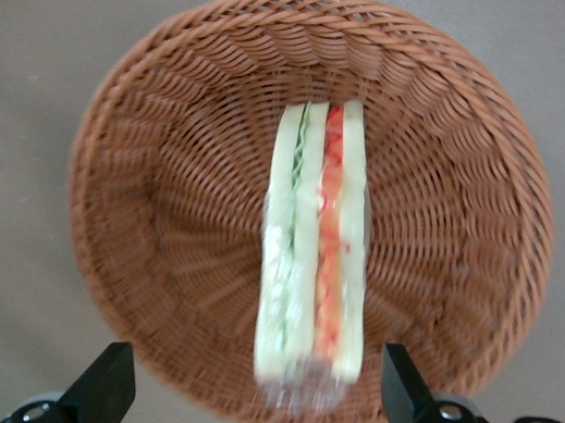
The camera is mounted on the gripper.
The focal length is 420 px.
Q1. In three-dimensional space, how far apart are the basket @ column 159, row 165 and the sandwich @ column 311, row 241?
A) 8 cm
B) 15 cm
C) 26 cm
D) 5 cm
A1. B

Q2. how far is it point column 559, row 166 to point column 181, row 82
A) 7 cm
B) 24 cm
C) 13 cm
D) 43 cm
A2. B

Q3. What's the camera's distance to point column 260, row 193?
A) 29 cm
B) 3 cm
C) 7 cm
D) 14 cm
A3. A

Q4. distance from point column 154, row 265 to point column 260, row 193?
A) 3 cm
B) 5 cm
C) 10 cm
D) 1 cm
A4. C

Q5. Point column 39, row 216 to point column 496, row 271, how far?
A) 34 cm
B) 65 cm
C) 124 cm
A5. A

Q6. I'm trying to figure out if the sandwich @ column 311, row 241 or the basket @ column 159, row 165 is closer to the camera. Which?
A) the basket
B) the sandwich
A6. B

